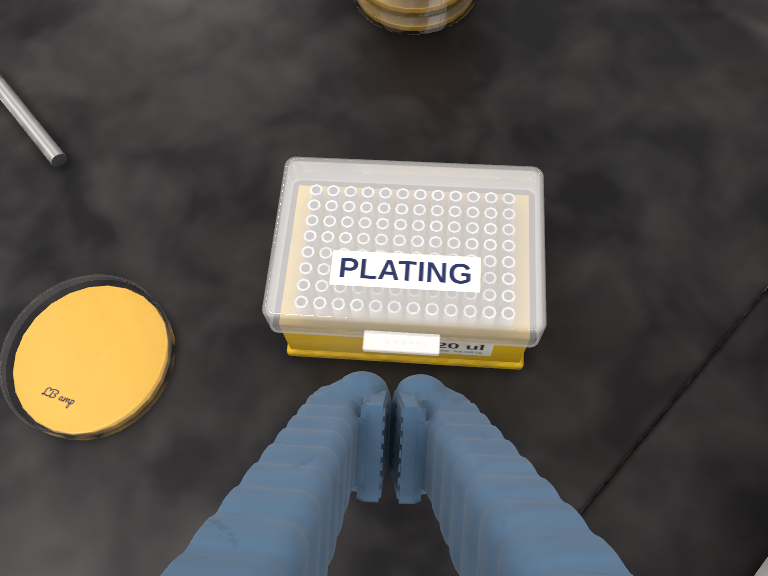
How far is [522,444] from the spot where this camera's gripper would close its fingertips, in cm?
9.4

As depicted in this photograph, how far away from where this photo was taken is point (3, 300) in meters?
0.402

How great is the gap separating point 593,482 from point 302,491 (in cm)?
22.7

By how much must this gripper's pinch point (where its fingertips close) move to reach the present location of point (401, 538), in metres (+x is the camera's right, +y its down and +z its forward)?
(0.006, 0.061, 0.045)

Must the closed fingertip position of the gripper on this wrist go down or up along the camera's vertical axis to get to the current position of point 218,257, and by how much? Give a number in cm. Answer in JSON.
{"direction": "up", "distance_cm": 7.9}

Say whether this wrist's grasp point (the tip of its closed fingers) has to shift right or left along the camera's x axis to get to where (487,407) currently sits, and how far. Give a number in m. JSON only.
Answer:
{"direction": "right", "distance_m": 0.052}

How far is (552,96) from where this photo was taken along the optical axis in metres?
0.446

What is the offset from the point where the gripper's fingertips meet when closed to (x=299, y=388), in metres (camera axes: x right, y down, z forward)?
(-0.048, -0.008, 0.078)

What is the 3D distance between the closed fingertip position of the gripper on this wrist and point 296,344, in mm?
93

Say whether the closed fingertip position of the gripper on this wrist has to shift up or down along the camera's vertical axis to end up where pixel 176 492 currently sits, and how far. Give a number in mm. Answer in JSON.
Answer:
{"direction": "down", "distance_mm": 42}

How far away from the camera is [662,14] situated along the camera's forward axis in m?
0.471

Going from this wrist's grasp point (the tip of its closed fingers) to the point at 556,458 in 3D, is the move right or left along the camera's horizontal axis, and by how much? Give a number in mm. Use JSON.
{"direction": "right", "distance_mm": 85}

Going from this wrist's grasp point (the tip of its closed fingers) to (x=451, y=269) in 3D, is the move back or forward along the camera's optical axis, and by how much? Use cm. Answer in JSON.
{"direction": "forward", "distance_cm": 3.1}

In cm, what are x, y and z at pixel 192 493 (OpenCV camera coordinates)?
(-9.7, 10.4, 35.4)

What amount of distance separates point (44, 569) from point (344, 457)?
0.217 meters

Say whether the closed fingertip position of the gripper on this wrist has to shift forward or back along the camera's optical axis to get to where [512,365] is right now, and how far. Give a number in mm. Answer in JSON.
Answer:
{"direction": "forward", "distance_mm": 73}

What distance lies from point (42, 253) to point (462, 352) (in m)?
0.254

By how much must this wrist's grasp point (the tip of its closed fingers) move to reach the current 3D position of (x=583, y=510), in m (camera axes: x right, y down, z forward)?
(0.096, 0.049, 0.049)

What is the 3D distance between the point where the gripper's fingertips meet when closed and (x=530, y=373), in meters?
0.109

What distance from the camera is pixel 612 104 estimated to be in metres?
0.442
